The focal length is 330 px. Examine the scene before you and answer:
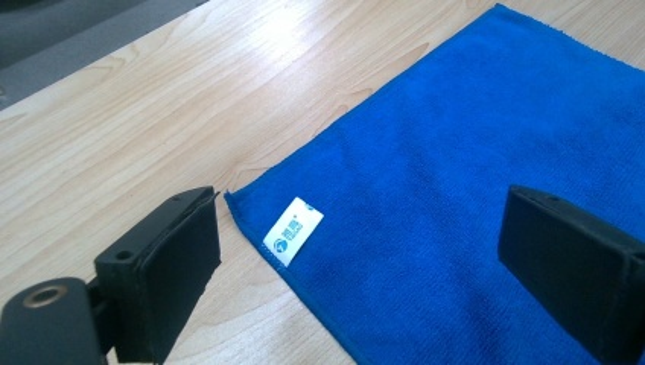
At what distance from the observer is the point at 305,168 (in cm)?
21.5

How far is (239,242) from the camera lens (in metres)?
0.193

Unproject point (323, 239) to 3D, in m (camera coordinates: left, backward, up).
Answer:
(0.000, -0.190, -0.033)

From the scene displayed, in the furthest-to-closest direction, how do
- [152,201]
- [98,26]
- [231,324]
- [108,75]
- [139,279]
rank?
1. [98,26]
2. [108,75]
3. [152,201]
4. [231,324]
5. [139,279]

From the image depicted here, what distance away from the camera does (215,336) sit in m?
0.168

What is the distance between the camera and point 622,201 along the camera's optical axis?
19.5 centimetres

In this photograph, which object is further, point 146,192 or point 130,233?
point 146,192

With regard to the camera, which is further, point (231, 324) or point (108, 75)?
point (108, 75)

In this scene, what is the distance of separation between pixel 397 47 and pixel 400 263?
7.09 inches

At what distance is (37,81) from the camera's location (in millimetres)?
1095

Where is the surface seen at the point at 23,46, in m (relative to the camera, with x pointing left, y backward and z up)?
(1.077, -1.181, 0.490)

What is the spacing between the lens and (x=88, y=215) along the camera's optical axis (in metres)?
0.204

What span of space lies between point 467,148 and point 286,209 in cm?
12.5

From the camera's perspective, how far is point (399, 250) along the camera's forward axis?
0.609ft

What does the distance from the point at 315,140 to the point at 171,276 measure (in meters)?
0.165

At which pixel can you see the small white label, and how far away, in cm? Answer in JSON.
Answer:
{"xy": [294, 230], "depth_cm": 19.3}

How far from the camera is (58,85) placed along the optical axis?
0.858 feet

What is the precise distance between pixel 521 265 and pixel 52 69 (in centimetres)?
147.8
